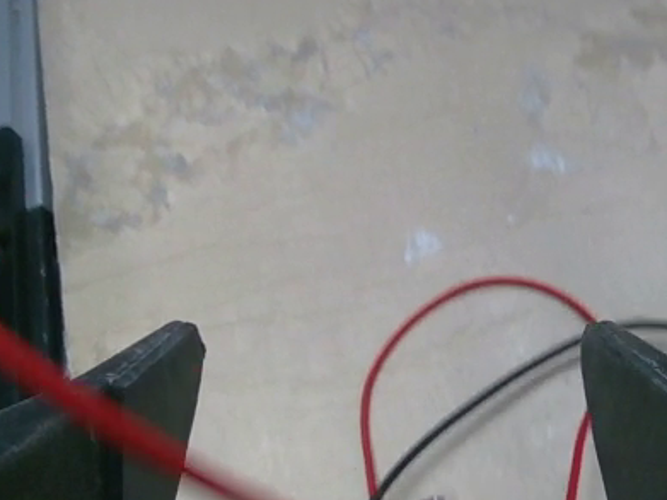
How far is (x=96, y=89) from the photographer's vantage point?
47.6 centimetres

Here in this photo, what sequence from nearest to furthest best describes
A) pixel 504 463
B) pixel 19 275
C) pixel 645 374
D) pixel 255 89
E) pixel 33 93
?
1. pixel 645 374
2. pixel 504 463
3. pixel 19 275
4. pixel 255 89
5. pixel 33 93

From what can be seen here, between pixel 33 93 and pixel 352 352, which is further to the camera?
pixel 33 93

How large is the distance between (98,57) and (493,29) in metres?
0.26

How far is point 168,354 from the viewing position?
0.426 ft

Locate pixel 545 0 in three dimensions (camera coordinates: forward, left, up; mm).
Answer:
(384, -112, 131)

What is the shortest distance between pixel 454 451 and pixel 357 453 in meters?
0.04

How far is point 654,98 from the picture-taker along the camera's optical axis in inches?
12.97

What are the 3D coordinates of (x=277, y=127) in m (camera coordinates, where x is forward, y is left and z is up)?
(0.404, 0.029, 0.066)

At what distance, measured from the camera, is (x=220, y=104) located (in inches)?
16.88

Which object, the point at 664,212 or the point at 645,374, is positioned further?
the point at 664,212

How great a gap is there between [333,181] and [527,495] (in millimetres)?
178

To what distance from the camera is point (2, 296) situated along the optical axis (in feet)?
1.28

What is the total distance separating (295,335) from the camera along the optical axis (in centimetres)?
33.4

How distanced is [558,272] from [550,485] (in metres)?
0.09

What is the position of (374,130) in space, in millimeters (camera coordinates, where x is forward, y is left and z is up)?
(379, -22, 61)

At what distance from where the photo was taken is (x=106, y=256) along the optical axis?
399mm

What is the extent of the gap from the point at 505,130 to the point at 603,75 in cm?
5.3

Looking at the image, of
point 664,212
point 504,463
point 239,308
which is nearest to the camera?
point 504,463

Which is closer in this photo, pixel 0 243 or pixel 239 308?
pixel 239 308

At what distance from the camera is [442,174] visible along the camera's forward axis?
350 mm

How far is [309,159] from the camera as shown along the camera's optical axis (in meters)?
0.39

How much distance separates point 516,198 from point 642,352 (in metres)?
0.22
